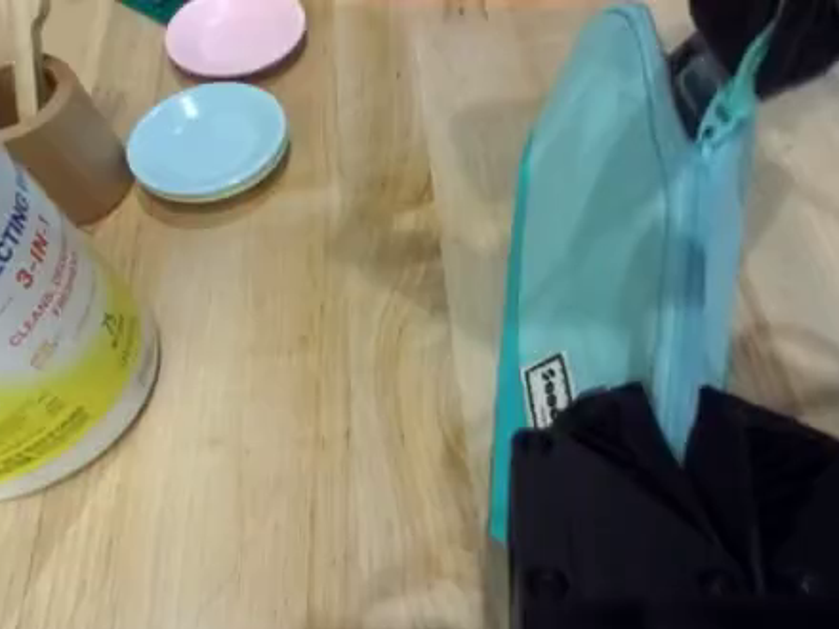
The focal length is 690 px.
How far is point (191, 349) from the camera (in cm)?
30.5
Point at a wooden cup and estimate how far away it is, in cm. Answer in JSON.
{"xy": [56, 134], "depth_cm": 30.4}
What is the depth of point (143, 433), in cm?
28.6
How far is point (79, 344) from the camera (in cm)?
24.6
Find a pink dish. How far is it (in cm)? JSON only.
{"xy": [239, 33], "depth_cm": 40.1}
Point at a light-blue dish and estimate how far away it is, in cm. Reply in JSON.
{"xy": [208, 138], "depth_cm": 35.4}
